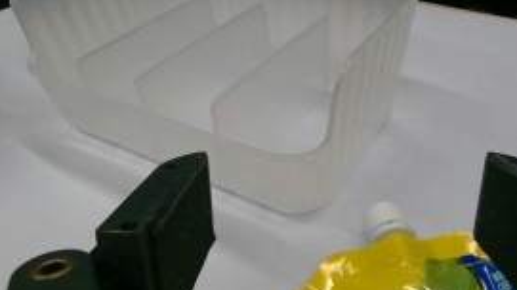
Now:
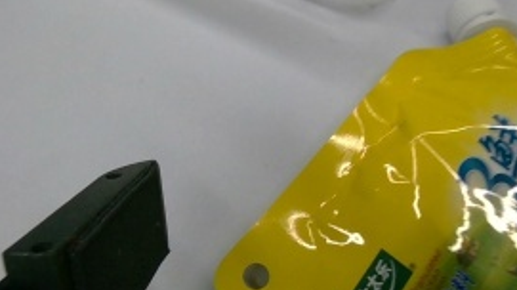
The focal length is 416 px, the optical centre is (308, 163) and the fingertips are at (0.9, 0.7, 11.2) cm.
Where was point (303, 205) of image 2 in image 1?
out of view
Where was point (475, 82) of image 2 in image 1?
[377, 281]
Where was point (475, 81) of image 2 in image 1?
[378, 279]
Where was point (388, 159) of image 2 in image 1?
out of view
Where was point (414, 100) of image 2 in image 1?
out of view
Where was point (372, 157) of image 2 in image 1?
out of view
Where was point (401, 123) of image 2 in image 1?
out of view
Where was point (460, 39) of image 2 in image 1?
[372, 240]
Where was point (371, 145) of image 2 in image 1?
out of view
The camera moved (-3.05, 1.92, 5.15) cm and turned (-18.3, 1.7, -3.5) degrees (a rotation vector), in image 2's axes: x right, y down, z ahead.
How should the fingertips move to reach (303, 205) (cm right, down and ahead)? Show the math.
Same point in image 1: out of view, so can't triangulate
Depth ≈ 11.6 cm
Right of the camera = (x - centre x) × depth / focal length = (303 - 308) × 11.6 / 416 = -0.1 cm
Down from the camera = (y - centre y) × depth / focal length = (205 - 163) × 11.6 / 416 = 1.2 cm
From the fingertips = (right, down, depth) - fingertips = (-0.1, 1.2, 11.6) - (0.9, 0.7, 11.2) = (-1.0, 0.5, 0.4) cm
Between the fingers? yes
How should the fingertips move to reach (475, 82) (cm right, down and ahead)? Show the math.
Same point in image 1: (377, 281)
Lens distortion: small
Without the rotation = (377, 281) rotated by (18.3, -1.7, 3.5) degrees = (359, 148)
Disparity in x = 359 - 475 = -116 px
Pixels from centre = 359 - 308 = 51 px
Depth = (focal length × move right - pixels from centre × move ahead) / disparity = (416 × (-3.05) - 51 × 5.15) / (-116) = (-1268.8 - 262.65) / (-116) = -1531.45 / (-116) = 13.2 cm
Right of the camera = (x - centre x) × depth / focal length = (475 - 308) × 13.2 / 416 = 5.3 cm
Down from the camera = (y - centre y) × depth / focal length = (82 - 163) × 13.2 / 416 = -2.6 cm
From the fingertips = (right, down, depth) - fingertips = (5.3, -2.6, 13.2) - (0.9, 0.7, 11.2) = (4.4, -3.3, 2.0) cm
Between the fingers? no
